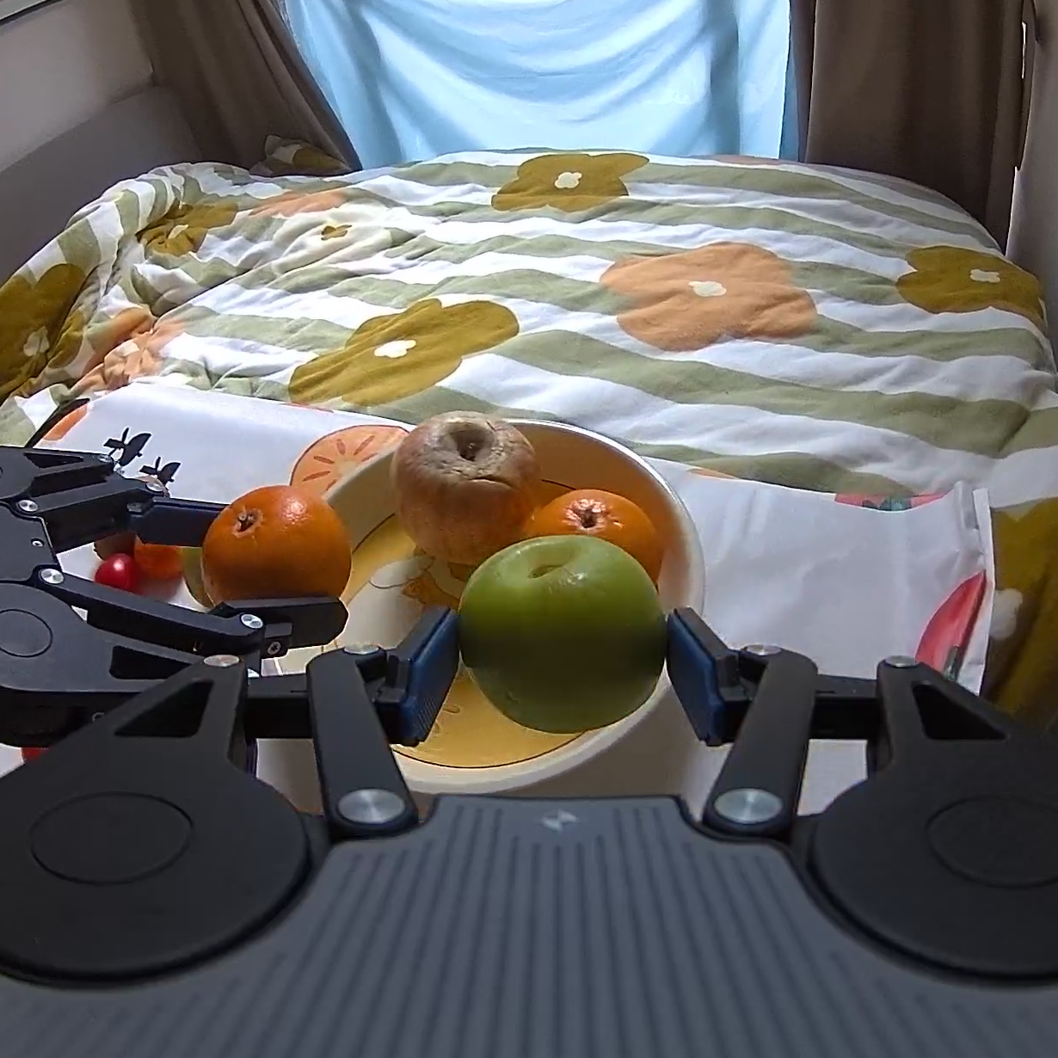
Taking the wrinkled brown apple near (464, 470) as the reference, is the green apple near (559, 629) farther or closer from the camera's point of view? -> closer
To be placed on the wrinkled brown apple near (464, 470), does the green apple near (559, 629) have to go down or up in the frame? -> up
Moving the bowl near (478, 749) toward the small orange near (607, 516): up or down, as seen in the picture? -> up
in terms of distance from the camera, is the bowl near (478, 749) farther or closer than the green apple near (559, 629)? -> farther
